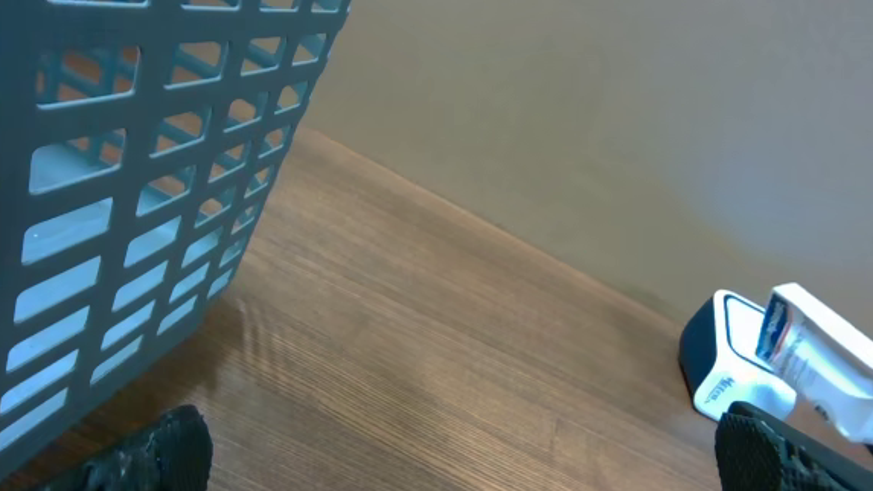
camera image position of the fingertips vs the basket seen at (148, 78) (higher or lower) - lower
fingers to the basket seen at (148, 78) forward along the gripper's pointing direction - 65 mm
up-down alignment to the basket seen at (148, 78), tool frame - 58 mm up
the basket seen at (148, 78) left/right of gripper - left
